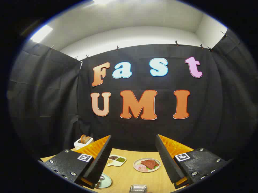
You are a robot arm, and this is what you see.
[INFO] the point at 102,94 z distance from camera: 91 cm.
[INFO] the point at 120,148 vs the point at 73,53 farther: The point at 73,53.
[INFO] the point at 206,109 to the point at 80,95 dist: 143 cm.
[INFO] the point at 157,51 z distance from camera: 78 cm.
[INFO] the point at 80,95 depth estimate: 103 cm.
